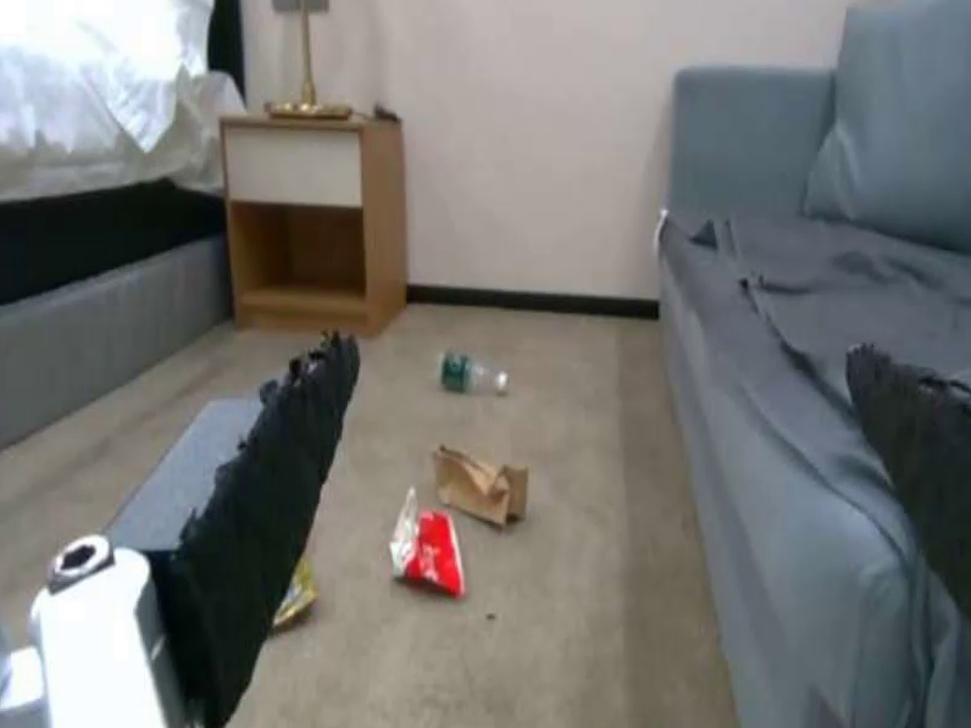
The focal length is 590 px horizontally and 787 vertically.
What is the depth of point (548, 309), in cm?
196.7
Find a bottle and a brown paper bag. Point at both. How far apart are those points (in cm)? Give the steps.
Bottle: pixel (461, 373), depth ≈ 138.2 cm
Brown paper bag: pixel (489, 493), depth ≈ 94.0 cm
Offset across the image ≈ 17.6 cm
Depth offset = 138.2 - 94.0 = 44.2 cm
Distance = √(offset across the image² + depth offset²) = √(17.6² + 44.2²) = 47.6 cm
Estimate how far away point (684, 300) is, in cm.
102.4
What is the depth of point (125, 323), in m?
1.33
